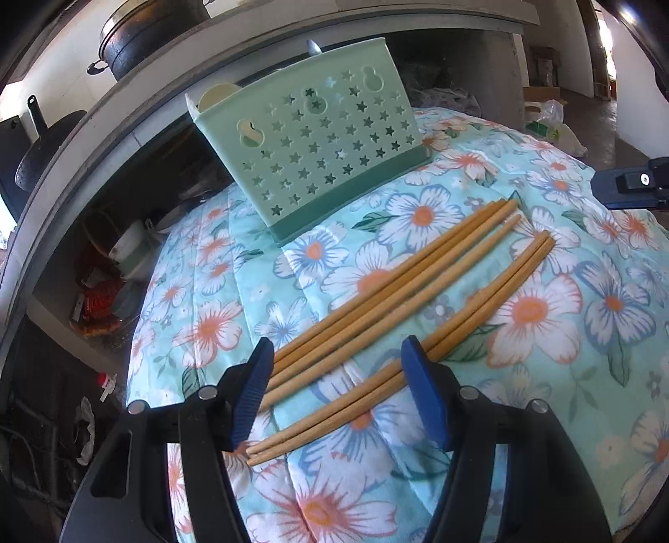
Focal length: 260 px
I want the one farther from the camera, the spot at pixel 344,354 or the spot at pixel 271,193. the spot at pixel 271,193
How far do you reckon the spot at pixel 344,354 is from the spot at pixel 352,461? 5.6 centimetres
How far does the camera sit from the spot at pixel 375,403? 11.0 centimetres
the depth at the spot at pixel 352,461? 9.3 centimetres
what is distance between the spot at pixel 375,403 and the spot at pixel 329,118 20.8 centimetres
What's the depth of the spot at pixel 329,118 in this frame? 18.3 centimetres
Range to the spot at pixel 144,189? 69.2 centimetres
